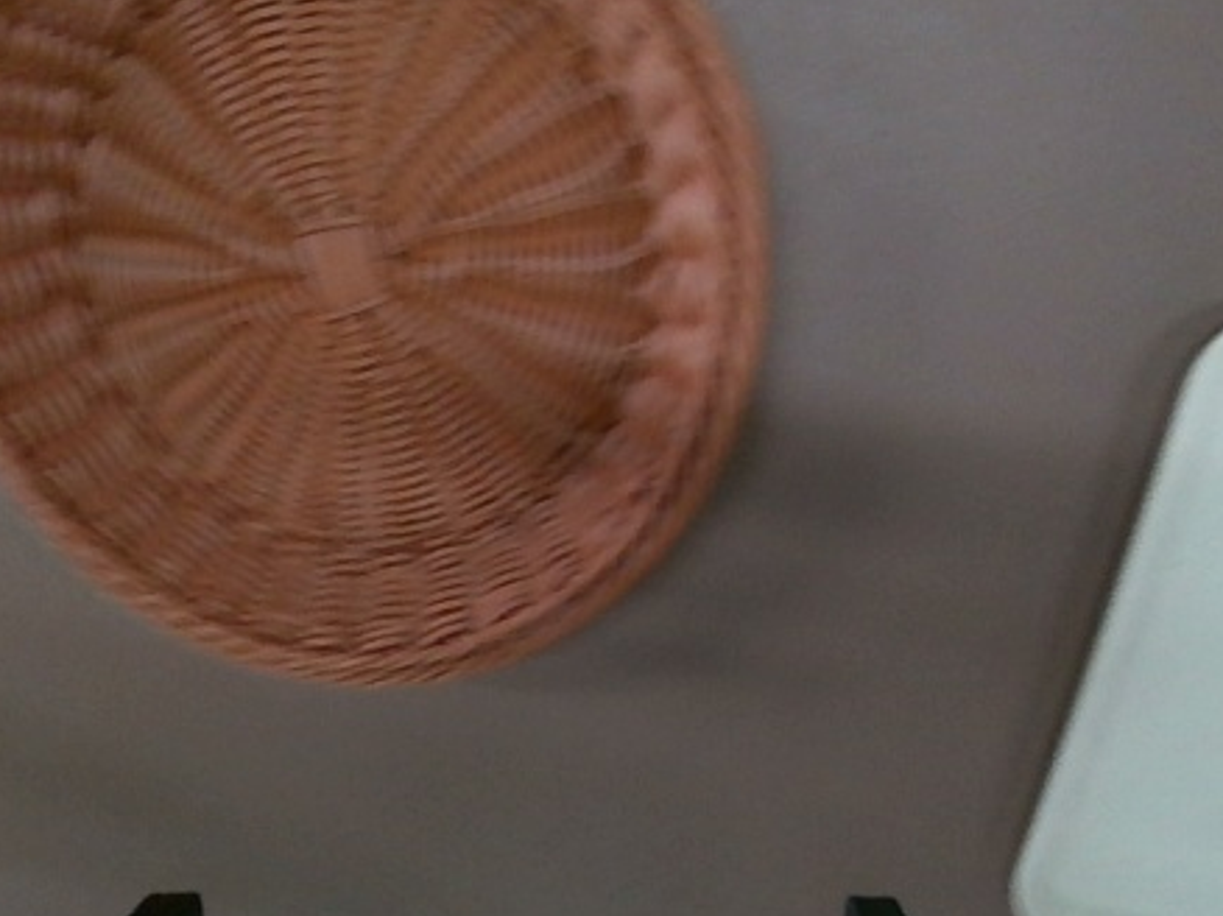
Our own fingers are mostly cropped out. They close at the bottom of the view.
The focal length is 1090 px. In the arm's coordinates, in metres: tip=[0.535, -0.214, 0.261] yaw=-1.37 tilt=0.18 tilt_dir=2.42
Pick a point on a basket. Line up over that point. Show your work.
Basket: pixel (336, 219)
Where the gripper would land: (663, 545)
Offset right in the image: about -0.124 m
Offset up in the image: about 0.109 m
Image right, in the arm's axes = (cos(yaw), sin(yaw)) = (cos(-1.37), sin(-1.37)) = (0.199, -0.980)
Image up, in the arm's axes = (-sin(yaw), cos(yaw)) = (0.980, 0.199)
Move = offset right * image right + offset up * image up = -0.124 * (0.199, -0.980) + 0.109 * (0.980, 0.199) = (0.082, 0.143) m
Target = tip + move = (0.535, -0.214) + (0.082, 0.143) = (0.617, -0.071) m
Length of the move = sqrt(0.082^2 + 0.143^2) = 0.165 m
Already lined up (within 0.02 m)? 0.165 >= 0.02, so no
